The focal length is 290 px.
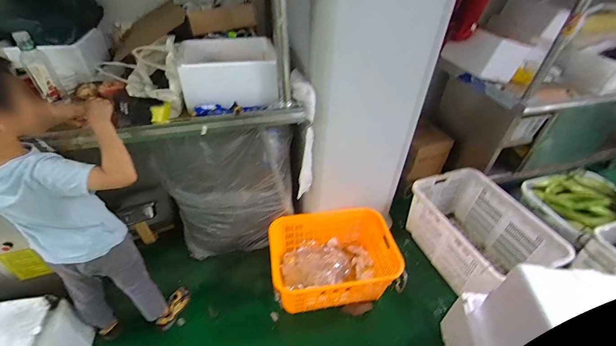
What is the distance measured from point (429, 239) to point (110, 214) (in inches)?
60.99

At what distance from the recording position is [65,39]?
1.131 m

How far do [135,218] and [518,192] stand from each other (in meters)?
2.260

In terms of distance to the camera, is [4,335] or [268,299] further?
[268,299]

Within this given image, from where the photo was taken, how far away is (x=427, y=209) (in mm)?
1646

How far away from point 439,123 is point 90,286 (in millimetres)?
2206

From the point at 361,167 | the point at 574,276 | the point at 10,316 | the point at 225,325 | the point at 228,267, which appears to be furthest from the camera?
the point at 361,167

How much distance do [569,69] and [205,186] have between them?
2.217 meters

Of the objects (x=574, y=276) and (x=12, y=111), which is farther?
(x=574, y=276)

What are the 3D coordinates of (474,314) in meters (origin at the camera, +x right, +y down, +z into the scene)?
(0.680, 0.581, 1.197)

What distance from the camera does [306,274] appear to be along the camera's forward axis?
1.528 m

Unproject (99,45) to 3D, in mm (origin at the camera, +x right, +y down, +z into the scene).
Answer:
(-923, -567, 1296)

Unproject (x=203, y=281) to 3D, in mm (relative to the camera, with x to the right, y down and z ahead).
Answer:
(-588, 611, 1645)

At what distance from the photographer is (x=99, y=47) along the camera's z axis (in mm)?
1290

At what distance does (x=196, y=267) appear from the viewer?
168.2cm

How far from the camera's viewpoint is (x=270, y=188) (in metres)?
1.394

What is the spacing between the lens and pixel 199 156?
119.7 centimetres

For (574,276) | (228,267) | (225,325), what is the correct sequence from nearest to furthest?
(574,276) → (225,325) → (228,267)

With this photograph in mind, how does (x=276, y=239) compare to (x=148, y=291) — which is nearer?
(x=148, y=291)

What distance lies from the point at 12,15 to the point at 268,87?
36.45 inches

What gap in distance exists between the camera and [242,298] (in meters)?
1.638

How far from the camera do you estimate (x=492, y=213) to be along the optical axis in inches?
70.20

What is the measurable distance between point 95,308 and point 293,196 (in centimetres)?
95.1
